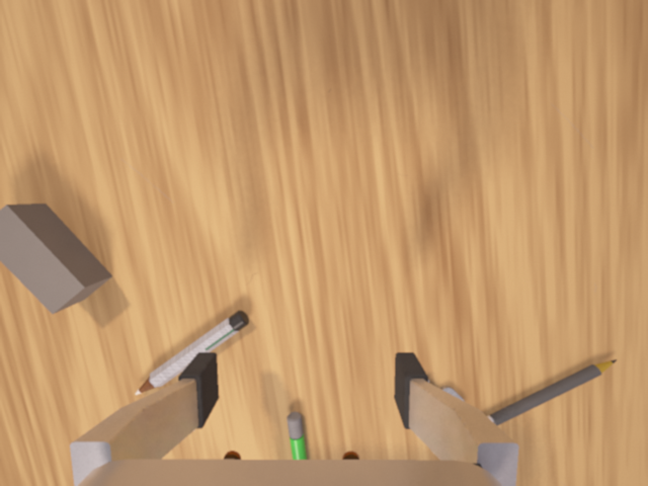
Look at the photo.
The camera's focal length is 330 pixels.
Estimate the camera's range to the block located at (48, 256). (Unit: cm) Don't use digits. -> eighteen centimetres
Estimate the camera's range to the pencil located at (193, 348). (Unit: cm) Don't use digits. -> twenty centimetres
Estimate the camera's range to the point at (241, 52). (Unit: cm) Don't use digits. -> nineteen centimetres
